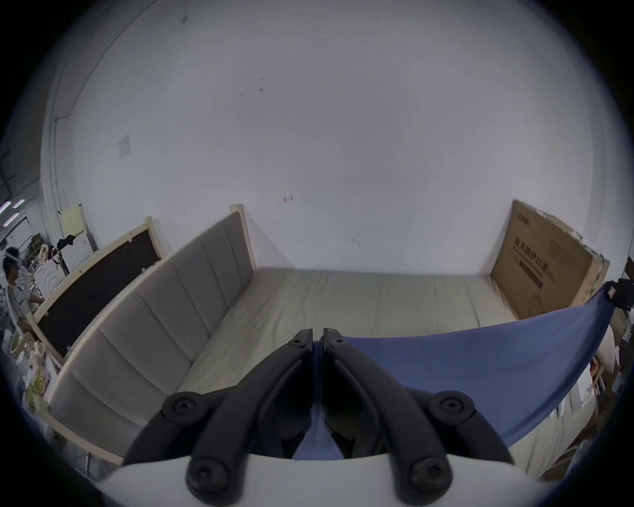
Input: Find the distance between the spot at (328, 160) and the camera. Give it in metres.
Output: Somewhere near 0.751 m.
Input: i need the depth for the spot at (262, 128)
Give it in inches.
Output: 27.7 in, roughly.
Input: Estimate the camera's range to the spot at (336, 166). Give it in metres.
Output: Close to 0.760 m.
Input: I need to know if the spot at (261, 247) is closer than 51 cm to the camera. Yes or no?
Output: no
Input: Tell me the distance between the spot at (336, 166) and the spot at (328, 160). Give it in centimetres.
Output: roughly 4.5 cm
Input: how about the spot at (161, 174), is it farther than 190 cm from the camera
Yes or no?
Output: no
